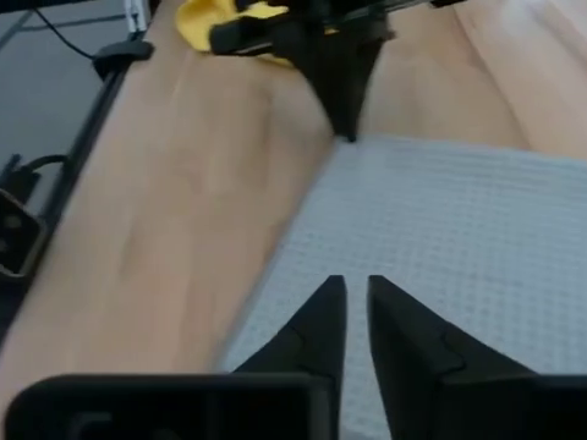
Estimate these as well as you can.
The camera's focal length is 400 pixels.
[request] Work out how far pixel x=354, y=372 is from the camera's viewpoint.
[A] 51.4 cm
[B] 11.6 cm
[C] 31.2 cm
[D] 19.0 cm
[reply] D
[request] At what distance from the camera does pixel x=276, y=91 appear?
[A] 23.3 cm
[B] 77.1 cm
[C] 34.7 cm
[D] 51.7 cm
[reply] C
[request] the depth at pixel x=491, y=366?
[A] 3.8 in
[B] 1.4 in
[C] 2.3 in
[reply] C
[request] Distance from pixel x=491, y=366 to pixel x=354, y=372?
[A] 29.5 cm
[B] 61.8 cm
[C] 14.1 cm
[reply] C
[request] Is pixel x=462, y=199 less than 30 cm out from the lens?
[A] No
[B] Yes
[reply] B
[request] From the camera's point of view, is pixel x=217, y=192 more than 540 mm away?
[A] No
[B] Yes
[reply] A
